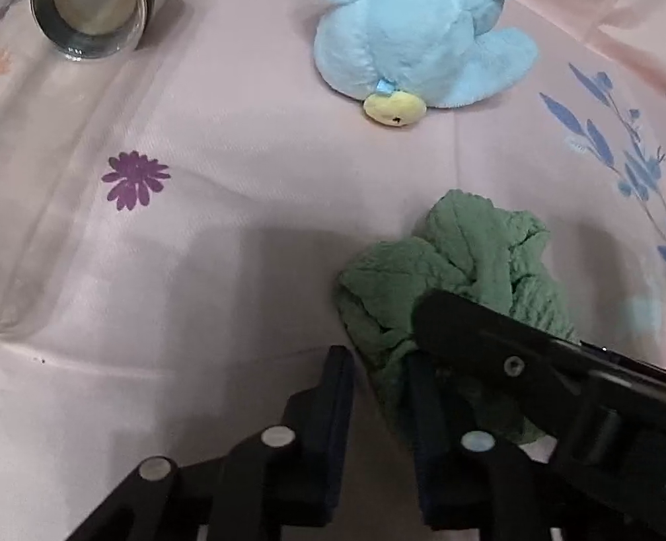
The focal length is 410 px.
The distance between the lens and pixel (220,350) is 11.1 centimeters.
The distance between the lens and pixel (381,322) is 11.9 centimeters.
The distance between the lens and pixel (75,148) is 12.3 centimeters.
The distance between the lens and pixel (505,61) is 16.6 centimeters.
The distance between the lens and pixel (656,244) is 21.4 centimeters.
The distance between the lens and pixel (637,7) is 33.6 centimeters.
